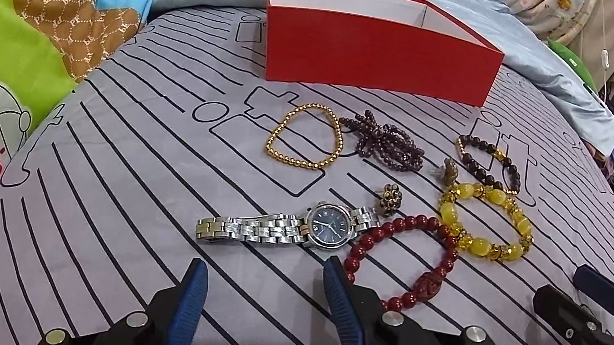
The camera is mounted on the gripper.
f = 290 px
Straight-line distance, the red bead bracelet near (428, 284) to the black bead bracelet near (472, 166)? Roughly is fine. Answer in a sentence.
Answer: The distance is about 0.11m.
